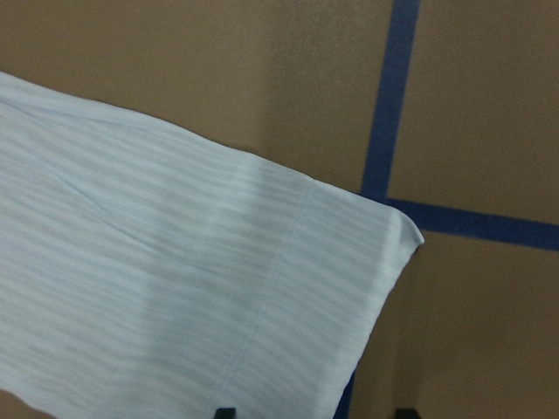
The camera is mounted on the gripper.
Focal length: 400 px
What's the distance from my viewpoint to the surface at [160, 108]? Reply in plain English.
=> Close to 16 cm.
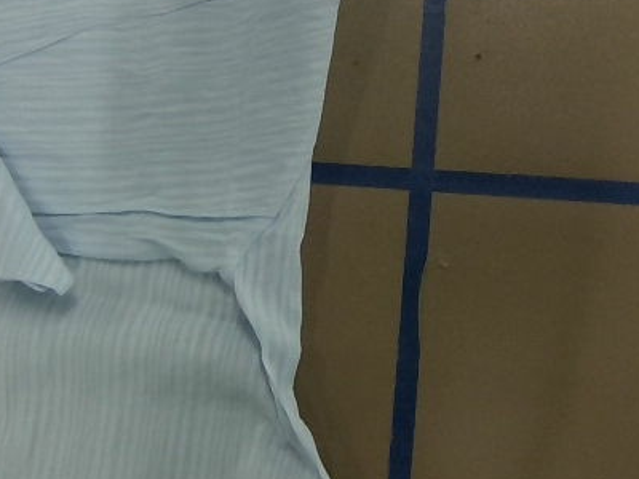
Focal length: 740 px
What's the distance from my viewpoint to the surface at [69, 451]? Reply in plain English.
=> Close to 34 cm.
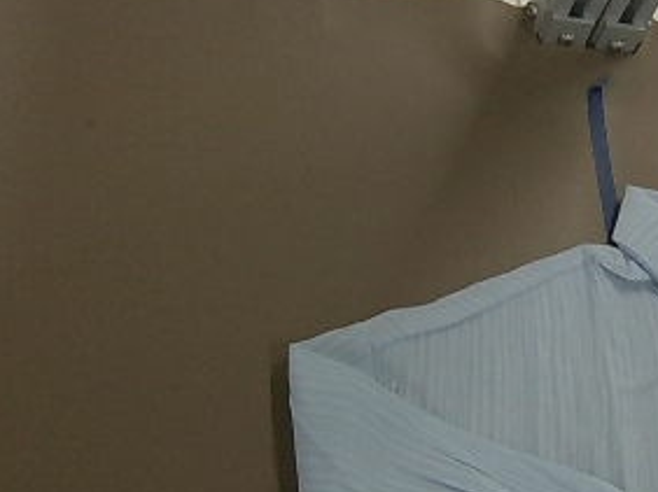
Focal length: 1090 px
What's the distance from my viewpoint to the surface at [3, 85]? Reply in plain English.
=> Close to 55 cm.
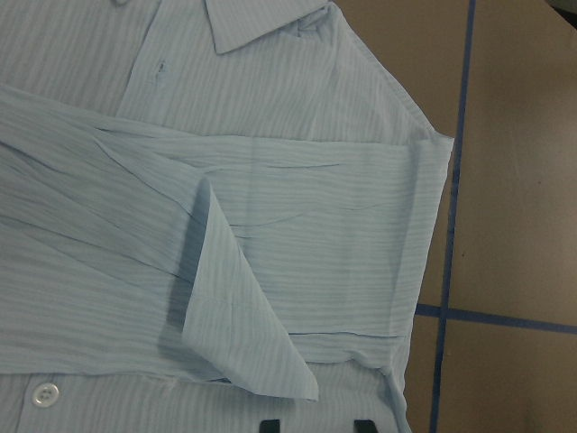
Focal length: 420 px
What's the distance from my viewpoint to the surface at [533, 16]? Reply in plain English.
=> Close to 51 cm.
